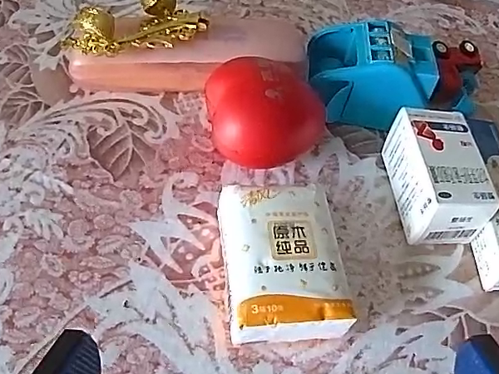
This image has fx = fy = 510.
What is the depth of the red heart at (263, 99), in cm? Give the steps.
True span ~ 5.9 cm
Edges: (257, 57), (275, 166)
Span in the image = sqrt((275 - 257)**2 + (166 - 57)**2) = 110 px
Distance = focal length * true span / span in the image = 510 * 5.9 / 110 = 27.4 cm
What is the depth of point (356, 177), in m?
0.295
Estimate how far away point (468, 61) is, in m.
0.336
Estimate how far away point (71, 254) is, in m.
0.237
